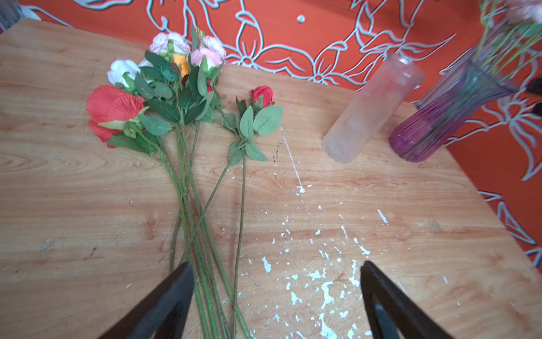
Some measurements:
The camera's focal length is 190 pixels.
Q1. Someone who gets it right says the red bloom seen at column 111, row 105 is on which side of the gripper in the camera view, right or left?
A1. left

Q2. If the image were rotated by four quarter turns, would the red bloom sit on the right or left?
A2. left

